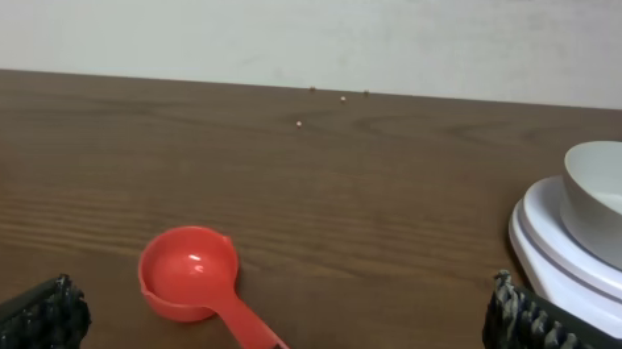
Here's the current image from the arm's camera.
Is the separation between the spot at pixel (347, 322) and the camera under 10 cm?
nope
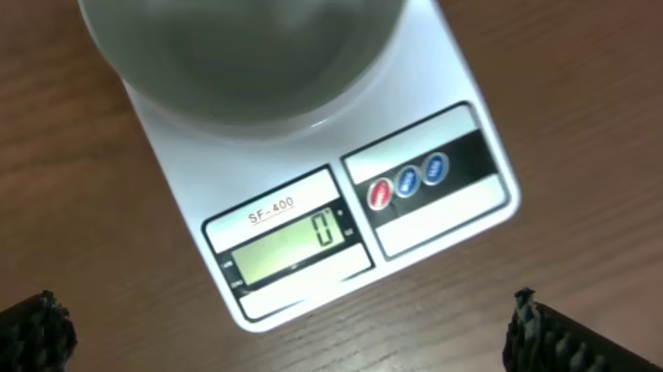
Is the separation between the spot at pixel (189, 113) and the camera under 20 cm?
yep
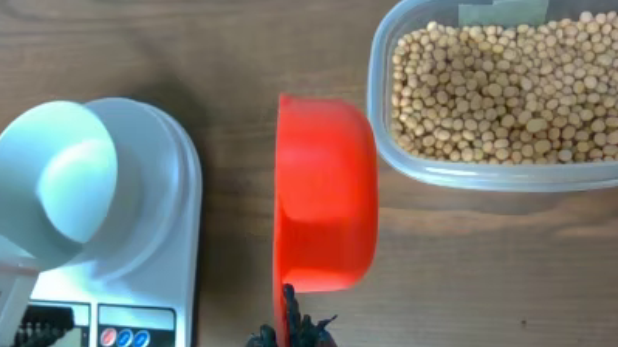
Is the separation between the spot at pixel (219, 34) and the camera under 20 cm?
nope
